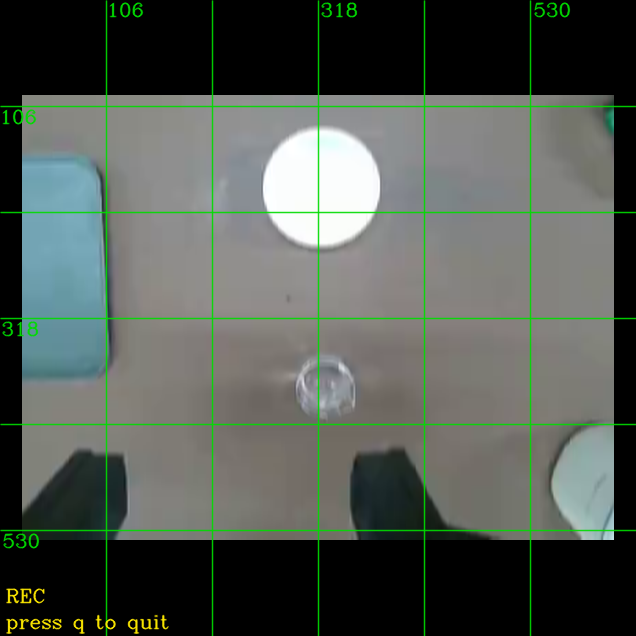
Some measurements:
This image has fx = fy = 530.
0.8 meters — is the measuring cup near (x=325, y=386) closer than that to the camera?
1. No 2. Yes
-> 2
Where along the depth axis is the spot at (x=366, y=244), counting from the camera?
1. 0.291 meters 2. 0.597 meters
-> 2
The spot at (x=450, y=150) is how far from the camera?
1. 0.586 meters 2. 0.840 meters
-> 1
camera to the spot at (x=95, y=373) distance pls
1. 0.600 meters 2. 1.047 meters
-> 1
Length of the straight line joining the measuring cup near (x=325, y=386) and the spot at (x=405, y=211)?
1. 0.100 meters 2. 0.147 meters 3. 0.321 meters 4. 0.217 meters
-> 4
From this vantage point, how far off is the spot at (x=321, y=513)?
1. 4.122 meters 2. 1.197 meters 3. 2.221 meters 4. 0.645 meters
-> 4
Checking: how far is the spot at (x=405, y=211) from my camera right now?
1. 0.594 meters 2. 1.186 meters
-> 1
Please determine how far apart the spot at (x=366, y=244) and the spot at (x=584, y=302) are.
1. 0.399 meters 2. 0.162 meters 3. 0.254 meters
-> 3
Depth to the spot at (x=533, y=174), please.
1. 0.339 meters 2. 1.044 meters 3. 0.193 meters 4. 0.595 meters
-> 4
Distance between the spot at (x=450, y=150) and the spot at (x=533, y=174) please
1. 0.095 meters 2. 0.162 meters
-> 1
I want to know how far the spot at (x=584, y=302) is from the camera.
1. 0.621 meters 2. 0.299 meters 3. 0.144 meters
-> 1
